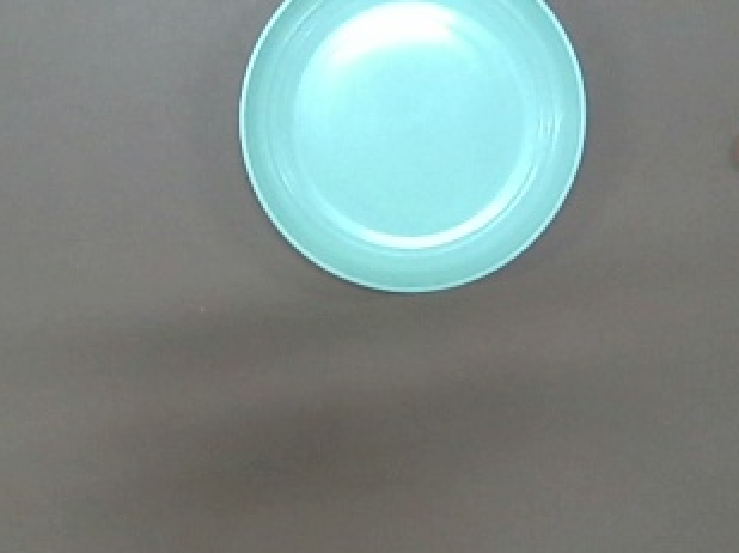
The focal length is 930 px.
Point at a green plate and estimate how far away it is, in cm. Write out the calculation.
Pixel: (412, 116)
Endpoints: (240, 118), (584, 118)
Size in pixels = 584 - 240 = 344 px
True size ≈ 19.7 cm
Distance from the camera = focal length × true size / size in pixels = 930 × 19.7 / 344 = 53.3 cm
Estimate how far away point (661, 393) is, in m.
0.581
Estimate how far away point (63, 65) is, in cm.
54.3
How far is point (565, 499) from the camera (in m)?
0.591
